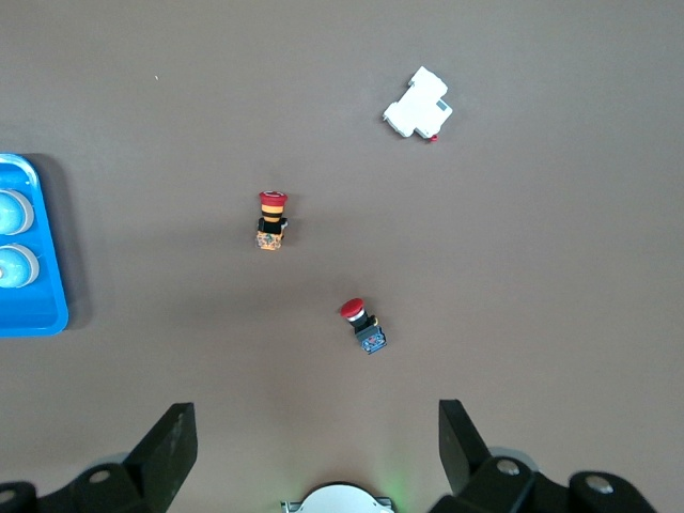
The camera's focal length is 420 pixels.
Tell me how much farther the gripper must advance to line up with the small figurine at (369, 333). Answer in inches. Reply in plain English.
The remaining forward travel before the fingers are even with the small figurine at (369, 333) is 16.8 inches.

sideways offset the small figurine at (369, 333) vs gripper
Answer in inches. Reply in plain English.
To be in line with the small figurine at (369, 333), the fingertips should slide 2.0 inches right.

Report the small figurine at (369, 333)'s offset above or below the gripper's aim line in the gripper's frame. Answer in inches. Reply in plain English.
For the arm to point straight at the small figurine at (369, 333), its up/down shift in the end effector's frame is 3.9 inches down.

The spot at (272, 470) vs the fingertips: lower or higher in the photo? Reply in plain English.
The spot at (272, 470) is lower in the photo.

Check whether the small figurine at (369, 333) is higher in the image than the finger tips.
Yes.

